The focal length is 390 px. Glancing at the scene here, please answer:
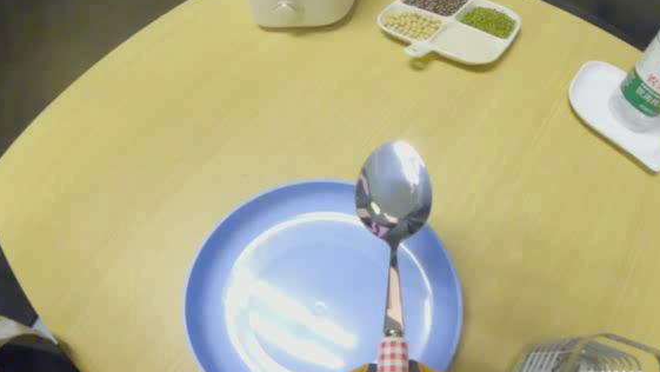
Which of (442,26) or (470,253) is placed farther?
(442,26)

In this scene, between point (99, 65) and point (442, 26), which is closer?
point (442, 26)

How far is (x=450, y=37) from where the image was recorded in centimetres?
40.1

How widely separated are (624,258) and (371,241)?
23.4 centimetres

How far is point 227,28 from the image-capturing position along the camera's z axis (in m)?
0.484

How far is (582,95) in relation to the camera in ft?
1.165

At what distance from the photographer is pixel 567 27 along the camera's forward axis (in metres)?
0.422

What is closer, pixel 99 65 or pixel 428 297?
pixel 428 297

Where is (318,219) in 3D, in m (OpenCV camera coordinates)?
(-0.010, 0.031, 0.314)

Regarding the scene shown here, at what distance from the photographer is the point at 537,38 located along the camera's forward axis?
0.412 m

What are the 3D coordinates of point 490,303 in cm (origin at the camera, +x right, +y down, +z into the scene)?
(12.5, 10.6, 27.4)

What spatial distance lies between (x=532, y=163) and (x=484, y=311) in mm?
168

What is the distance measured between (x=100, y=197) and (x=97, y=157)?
66 mm

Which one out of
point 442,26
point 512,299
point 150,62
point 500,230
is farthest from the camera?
point 150,62

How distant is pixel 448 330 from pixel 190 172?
289 mm

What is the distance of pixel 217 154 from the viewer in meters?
0.376

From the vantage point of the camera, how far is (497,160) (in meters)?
0.334

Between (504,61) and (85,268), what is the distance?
0.530 meters

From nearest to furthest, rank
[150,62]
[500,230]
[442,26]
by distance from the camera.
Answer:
1. [500,230]
2. [442,26]
3. [150,62]

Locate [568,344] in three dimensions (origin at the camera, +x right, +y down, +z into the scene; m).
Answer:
(0.145, 0.112, 0.186)

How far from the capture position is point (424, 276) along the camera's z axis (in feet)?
0.919

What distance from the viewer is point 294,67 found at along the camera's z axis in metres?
0.424

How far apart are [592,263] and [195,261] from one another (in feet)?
1.101
